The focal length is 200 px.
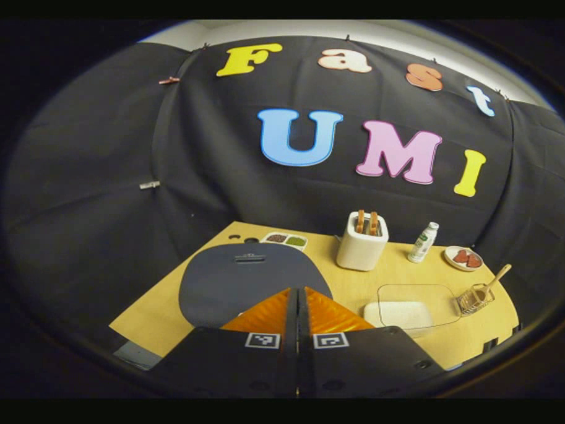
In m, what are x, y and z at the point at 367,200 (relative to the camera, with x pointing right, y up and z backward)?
(0.366, 0.055, -0.795)

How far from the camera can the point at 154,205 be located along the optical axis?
90.7 centimetres

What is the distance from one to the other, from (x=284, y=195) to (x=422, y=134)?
0.678m

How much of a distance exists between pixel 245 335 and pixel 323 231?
0.859 metres

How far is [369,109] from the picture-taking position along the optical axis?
0.620m

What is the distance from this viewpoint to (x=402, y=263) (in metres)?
0.592

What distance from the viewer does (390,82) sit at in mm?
542

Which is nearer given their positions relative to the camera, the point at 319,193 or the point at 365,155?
the point at 365,155

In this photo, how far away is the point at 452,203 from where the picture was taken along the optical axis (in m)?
0.668

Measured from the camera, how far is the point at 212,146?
795mm

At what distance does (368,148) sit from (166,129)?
935 millimetres

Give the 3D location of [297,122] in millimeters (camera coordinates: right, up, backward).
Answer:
(52, 400, -698)

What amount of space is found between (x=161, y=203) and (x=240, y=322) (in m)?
1.090

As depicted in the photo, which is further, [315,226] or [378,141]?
[315,226]

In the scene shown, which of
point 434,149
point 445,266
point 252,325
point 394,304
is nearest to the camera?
point 252,325

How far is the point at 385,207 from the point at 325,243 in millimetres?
343

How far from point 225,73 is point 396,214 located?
1.053 metres

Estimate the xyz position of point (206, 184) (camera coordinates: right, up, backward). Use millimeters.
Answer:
(-365, 149, -885)

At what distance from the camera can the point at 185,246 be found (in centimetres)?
109.8

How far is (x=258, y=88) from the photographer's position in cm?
65.2

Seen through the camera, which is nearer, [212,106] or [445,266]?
[445,266]

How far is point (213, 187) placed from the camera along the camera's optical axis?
887mm

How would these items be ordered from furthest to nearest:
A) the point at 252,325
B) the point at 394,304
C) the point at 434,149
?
the point at 434,149 > the point at 394,304 > the point at 252,325
